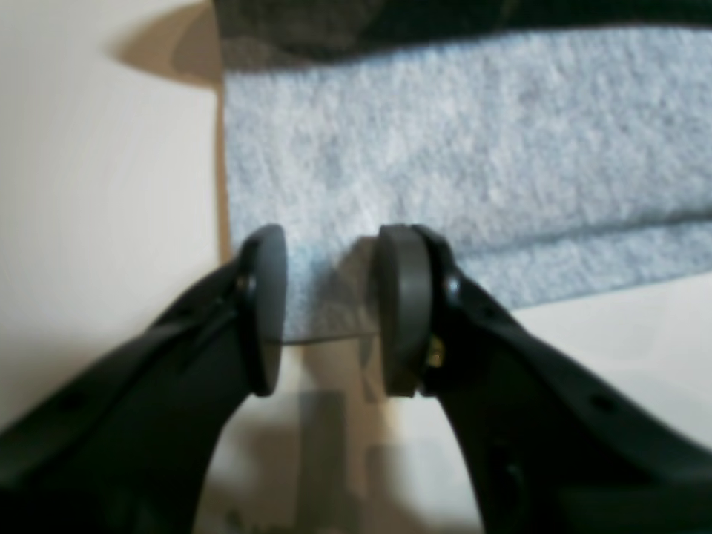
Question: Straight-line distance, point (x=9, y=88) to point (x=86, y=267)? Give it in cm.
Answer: about 8.7 centimeters

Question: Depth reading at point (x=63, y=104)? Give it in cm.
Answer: about 15.4 centimeters

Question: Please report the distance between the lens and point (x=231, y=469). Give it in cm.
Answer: about 14.3 centimeters

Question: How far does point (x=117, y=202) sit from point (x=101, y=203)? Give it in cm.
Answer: about 0.8 centimeters

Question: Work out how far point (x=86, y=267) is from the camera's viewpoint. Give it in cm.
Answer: about 15.3 centimeters

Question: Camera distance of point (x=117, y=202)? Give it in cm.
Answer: about 14.6 centimeters

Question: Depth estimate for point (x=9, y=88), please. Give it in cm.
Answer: about 16.4 centimeters

